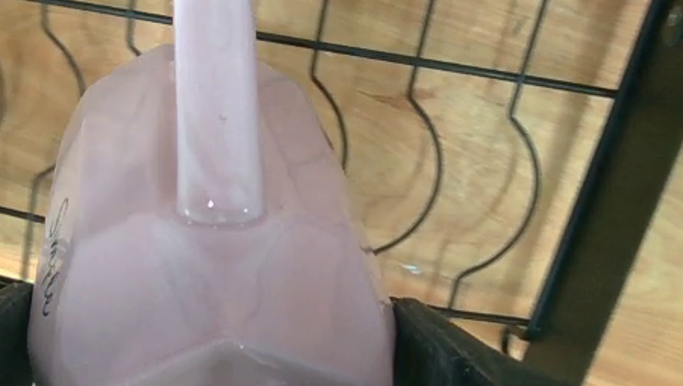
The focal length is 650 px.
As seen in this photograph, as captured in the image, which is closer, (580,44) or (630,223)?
(630,223)

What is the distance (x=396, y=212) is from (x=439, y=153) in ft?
0.098

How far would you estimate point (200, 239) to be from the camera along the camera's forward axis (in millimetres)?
110

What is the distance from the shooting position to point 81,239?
0.114 metres

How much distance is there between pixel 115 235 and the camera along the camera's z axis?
11.2 centimetres

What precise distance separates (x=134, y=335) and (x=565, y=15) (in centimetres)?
20.4

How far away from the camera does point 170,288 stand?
10.5 cm

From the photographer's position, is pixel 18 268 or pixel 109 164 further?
pixel 18 268

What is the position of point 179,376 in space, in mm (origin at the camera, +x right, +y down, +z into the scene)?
(-25, 29, 98)

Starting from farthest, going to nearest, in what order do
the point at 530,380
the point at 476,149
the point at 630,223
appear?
the point at 476,149, the point at 630,223, the point at 530,380

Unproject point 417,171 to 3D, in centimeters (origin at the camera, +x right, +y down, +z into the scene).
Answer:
(2.9, -0.8, 27.0)

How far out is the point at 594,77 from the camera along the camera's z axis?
0.254 m

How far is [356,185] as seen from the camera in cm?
27.2

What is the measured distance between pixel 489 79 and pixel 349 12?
0.059 m

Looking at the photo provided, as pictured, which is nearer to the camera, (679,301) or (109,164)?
(109,164)

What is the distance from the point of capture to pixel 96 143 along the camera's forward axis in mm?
134

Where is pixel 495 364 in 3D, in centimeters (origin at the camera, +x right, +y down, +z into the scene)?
(2.3, 2.6, 10.2)

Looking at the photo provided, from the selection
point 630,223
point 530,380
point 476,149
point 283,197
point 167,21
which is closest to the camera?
point 530,380

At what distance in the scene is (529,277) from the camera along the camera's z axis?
275 millimetres

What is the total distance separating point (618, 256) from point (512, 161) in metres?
0.065

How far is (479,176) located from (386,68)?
0.184ft

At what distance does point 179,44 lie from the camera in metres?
0.117

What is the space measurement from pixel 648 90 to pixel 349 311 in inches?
5.74
